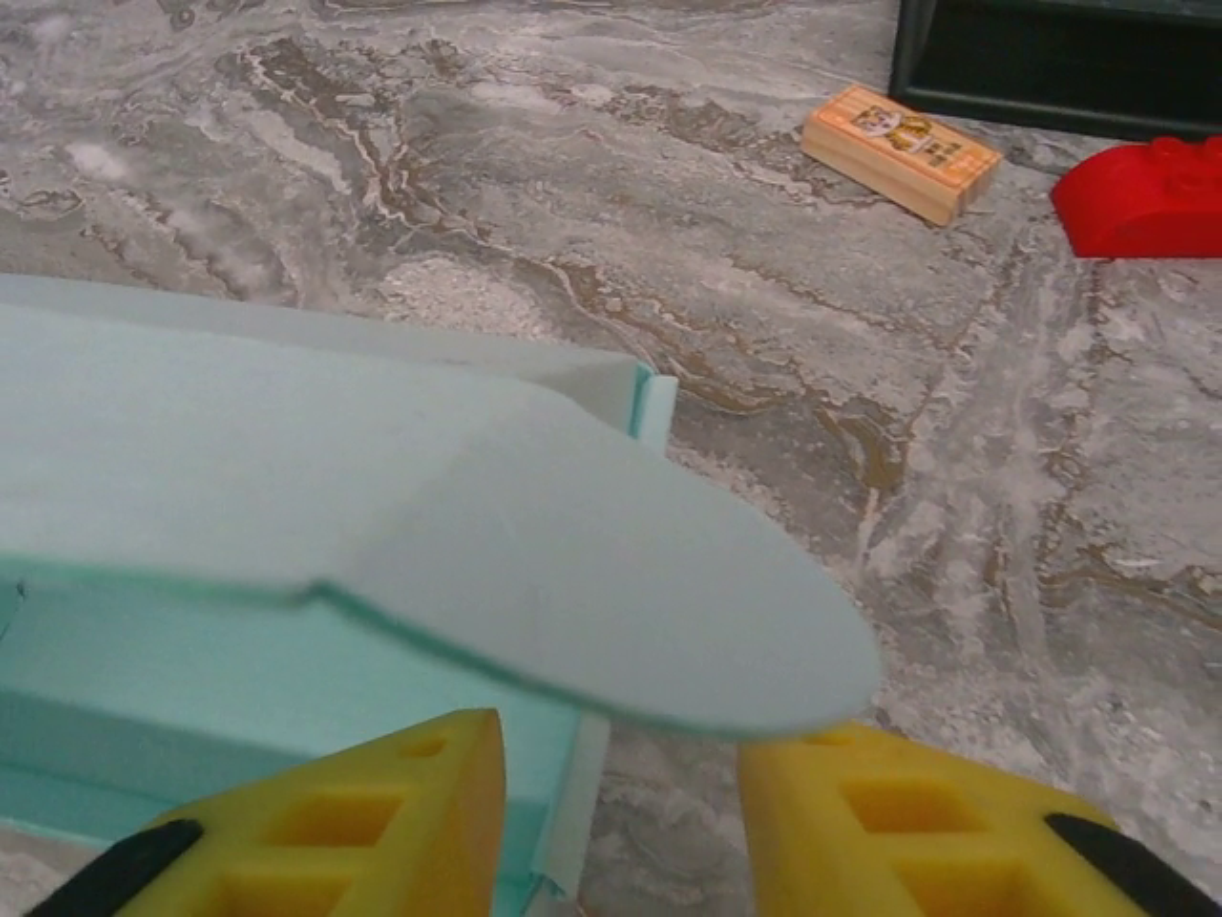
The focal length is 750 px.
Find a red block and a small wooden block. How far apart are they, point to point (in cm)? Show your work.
Red block: pixel (1148, 199), depth ≈ 22.3 cm
Small wooden block: pixel (888, 148), depth ≈ 24.5 cm
Offset in the image plane ≈ 7.5 cm
Depth offset = 24.5 - 22.3 = 2.2 cm
Total distance = sqrt(offset in the image plane^2 + depth offset^2) = sqrt(7.5^2 + 2.2^2) = 7.8 cm
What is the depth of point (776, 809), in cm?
7.5
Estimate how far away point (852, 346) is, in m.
0.22
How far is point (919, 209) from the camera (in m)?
0.25
